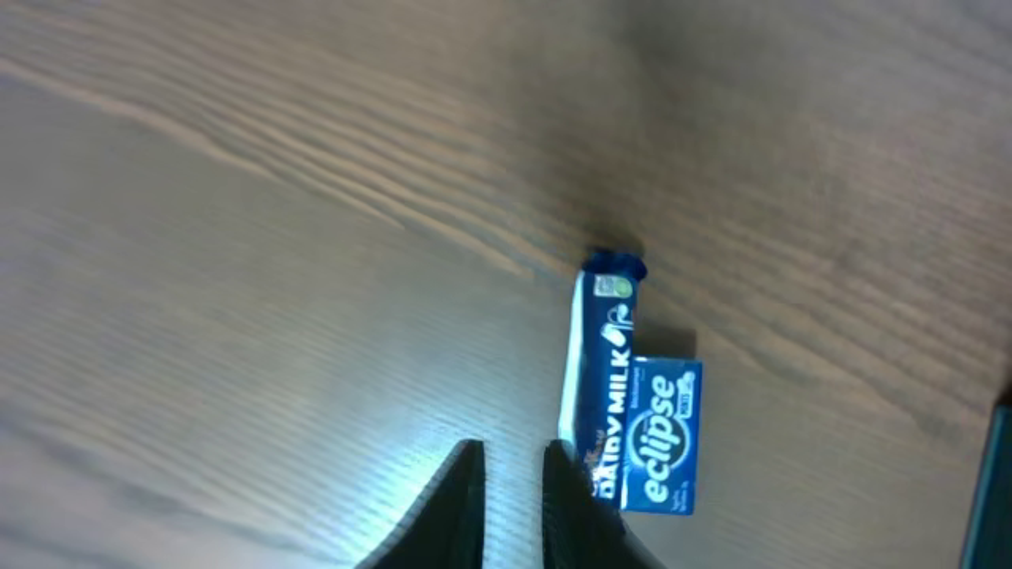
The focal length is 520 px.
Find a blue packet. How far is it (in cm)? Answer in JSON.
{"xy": [666, 380], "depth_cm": 25.5}
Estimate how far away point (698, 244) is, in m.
0.281
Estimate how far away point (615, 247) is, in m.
0.283
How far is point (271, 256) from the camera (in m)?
0.293
